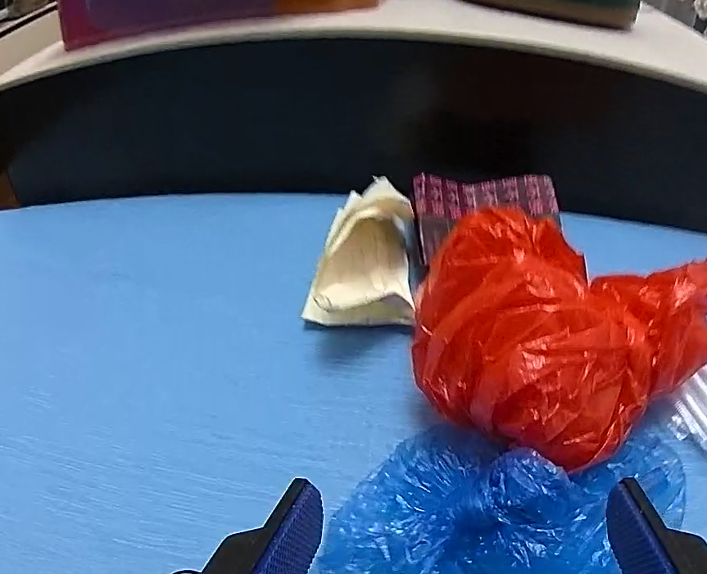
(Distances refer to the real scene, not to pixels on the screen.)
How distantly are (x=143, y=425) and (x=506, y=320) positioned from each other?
144mm

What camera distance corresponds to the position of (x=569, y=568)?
11.1 centimetres

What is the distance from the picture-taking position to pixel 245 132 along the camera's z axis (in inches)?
11.28

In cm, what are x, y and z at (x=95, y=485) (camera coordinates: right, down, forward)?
(-10.4, 7.0, 16.6)

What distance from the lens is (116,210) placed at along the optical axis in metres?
0.308

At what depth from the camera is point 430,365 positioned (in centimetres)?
15.0

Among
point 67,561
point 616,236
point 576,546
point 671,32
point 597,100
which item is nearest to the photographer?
point 576,546

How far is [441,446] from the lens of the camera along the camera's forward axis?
0.163m

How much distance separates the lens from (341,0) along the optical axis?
0.266m

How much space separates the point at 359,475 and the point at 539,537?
2.80 inches

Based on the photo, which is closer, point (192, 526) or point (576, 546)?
point (576, 546)

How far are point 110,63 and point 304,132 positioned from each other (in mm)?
138

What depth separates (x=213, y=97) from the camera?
276 millimetres

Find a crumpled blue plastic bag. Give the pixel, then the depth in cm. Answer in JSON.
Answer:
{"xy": [491, 552], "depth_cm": 11.2}

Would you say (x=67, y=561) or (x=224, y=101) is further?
(x=224, y=101)

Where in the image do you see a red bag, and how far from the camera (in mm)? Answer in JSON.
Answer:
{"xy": [541, 347], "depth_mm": 130}

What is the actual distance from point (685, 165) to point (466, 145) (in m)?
0.130

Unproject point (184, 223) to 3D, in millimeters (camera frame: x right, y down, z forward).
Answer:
(-101, -39, 287)

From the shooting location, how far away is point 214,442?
178mm
